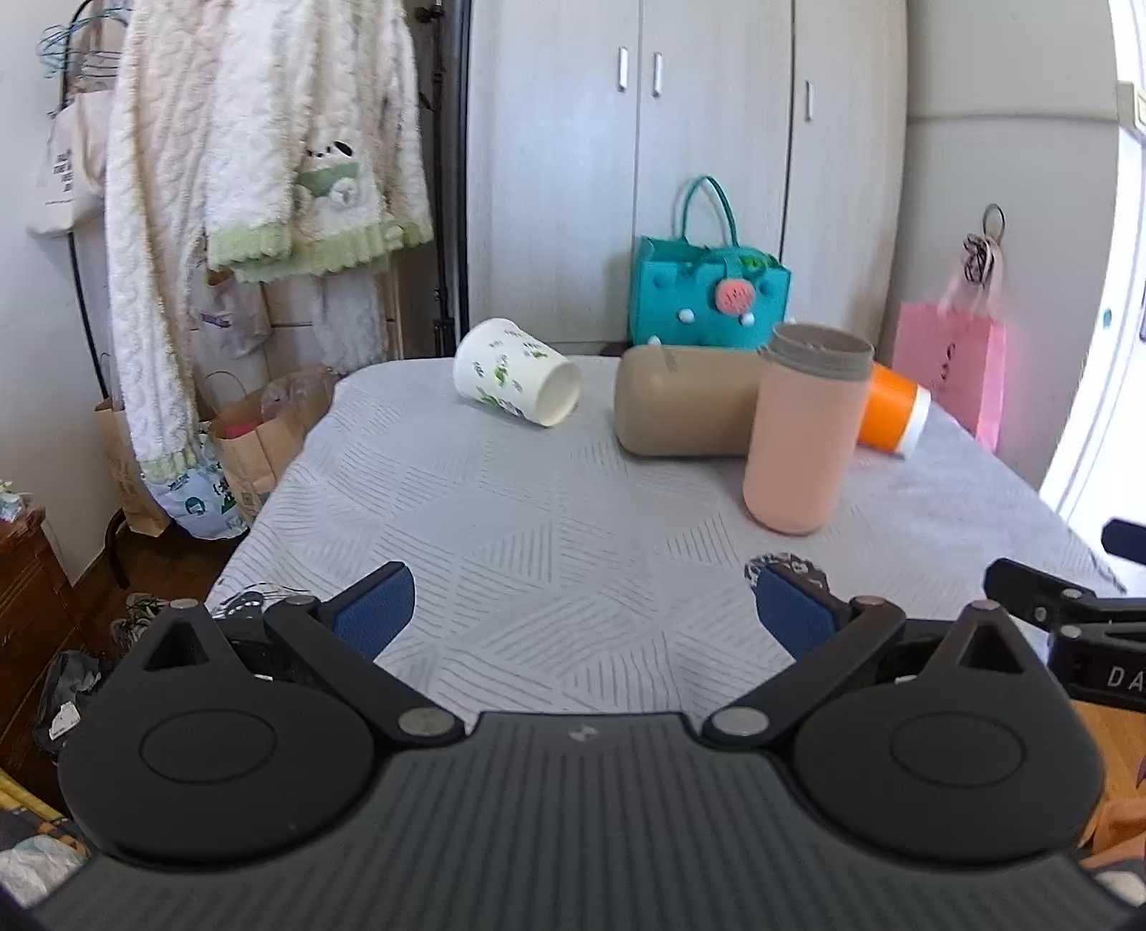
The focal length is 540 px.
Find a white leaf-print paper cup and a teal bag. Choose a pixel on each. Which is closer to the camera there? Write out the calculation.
White leaf-print paper cup: pixel (503, 367), depth ≈ 38.7 cm
Teal bag: pixel (694, 296), depth ≈ 92.4 cm
Depths: 38.7 < 92.4
Closer to the camera: white leaf-print paper cup
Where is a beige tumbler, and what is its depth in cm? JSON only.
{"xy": [814, 369], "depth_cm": 24.9}
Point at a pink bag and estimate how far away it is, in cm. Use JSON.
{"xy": [949, 344], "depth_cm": 90.2}
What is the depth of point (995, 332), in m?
0.752
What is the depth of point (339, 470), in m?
0.335
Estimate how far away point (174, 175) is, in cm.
59.1
